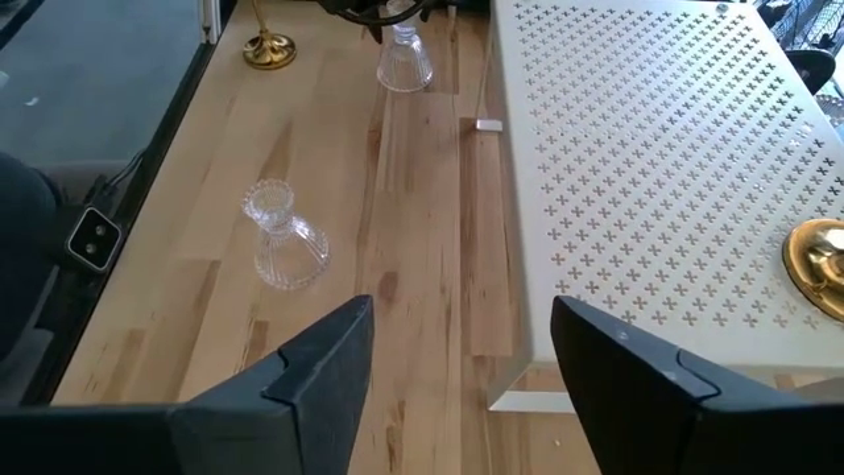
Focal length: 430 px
1. Give the straight-line distance between the gold holder at (813, 250) and the tool tip. [centimeters] Tell me briefly.
24.0 centimeters in a straight line.
